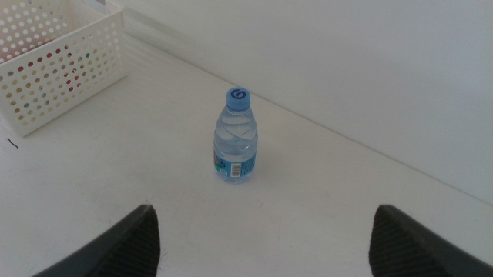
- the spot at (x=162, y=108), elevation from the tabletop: 0cm
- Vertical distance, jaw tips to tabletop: 34cm
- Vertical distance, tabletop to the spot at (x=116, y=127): 0cm
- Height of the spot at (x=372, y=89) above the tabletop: 12cm
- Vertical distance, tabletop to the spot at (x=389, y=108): 10cm
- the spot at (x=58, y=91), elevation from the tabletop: 5cm
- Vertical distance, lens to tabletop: 45cm
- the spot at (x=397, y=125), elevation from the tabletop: 7cm
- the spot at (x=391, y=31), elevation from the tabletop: 22cm
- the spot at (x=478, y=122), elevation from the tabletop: 14cm
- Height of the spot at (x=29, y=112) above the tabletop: 4cm
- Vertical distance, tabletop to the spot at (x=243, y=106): 16cm
